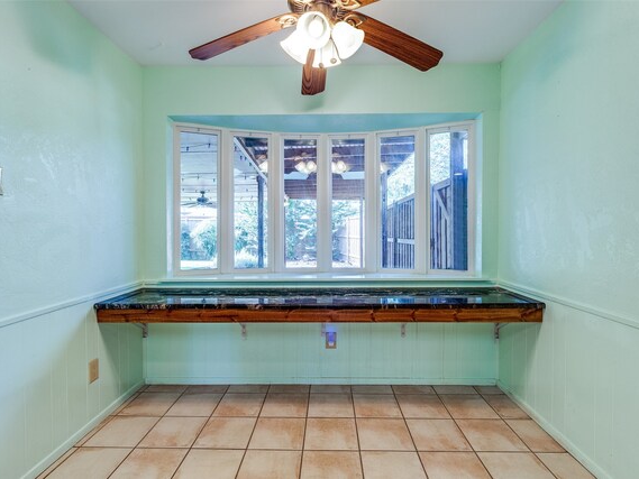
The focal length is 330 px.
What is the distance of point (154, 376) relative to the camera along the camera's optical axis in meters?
2.50

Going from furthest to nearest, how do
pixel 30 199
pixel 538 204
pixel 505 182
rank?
pixel 505 182, pixel 538 204, pixel 30 199

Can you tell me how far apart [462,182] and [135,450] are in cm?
277

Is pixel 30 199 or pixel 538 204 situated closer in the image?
pixel 30 199

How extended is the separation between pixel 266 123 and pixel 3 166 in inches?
64.6

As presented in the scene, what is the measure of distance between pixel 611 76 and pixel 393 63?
1.31 meters

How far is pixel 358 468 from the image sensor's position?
161cm

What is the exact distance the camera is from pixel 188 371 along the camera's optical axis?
251cm

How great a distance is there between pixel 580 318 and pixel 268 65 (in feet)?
8.21

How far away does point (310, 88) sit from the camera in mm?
1835

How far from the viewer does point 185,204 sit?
8.68ft

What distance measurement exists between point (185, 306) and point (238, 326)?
62 centimetres

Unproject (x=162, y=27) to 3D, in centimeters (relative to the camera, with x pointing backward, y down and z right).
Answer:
(-198, -129, -95)

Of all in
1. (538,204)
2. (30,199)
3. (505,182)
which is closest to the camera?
(30,199)

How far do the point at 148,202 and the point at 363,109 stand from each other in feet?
5.75

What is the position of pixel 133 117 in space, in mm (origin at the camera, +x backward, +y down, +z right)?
(-2340, -877, -1336)

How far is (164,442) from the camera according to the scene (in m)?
1.81

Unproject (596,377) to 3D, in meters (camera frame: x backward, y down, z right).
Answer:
(-1.55, 0.66, 1.32)

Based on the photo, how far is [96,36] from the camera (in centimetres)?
198

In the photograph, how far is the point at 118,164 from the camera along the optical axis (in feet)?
7.17

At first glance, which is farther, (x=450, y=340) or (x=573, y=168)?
(x=450, y=340)

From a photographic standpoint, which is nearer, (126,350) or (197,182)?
(126,350)

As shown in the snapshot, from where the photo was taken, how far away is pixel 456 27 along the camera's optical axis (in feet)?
6.50
